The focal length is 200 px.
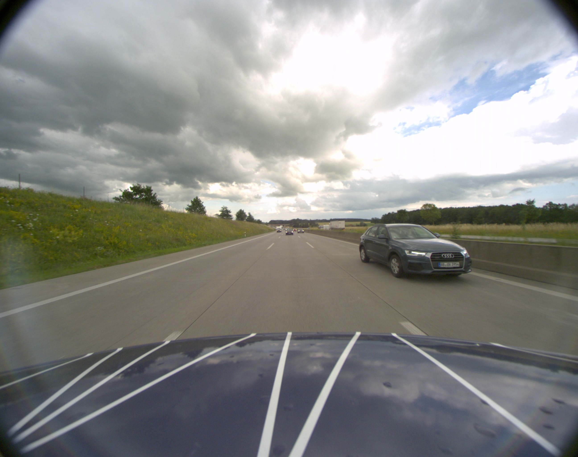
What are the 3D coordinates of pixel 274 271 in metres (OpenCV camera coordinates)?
(-0.63, 1.58, 8.02)

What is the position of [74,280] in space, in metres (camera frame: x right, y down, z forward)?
(-7.94, 1.82, 7.48)

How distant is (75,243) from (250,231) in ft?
184

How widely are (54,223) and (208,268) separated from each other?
42.5ft

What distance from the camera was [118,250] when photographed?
14725 mm

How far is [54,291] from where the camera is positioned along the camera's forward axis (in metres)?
6.08

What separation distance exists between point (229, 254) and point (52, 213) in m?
13.7

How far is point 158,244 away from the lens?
18.7 m

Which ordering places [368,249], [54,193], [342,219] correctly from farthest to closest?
[342,219]
[54,193]
[368,249]

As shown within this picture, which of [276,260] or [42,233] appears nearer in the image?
[276,260]

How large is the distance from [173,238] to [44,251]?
38.2ft

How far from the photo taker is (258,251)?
14.7m

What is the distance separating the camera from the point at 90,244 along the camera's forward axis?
43.0 ft

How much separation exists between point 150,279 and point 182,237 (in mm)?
18892

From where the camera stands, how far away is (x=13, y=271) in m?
8.63

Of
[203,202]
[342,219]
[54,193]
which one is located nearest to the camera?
[54,193]

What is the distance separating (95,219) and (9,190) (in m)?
4.99

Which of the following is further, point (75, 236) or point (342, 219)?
point (342, 219)

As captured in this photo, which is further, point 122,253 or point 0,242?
point 122,253

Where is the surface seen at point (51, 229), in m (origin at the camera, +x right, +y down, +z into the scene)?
(-14.99, -0.06, 12.75)

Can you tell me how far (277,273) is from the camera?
7428 millimetres

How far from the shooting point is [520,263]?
5530 mm

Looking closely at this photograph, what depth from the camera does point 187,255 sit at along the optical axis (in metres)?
14.0
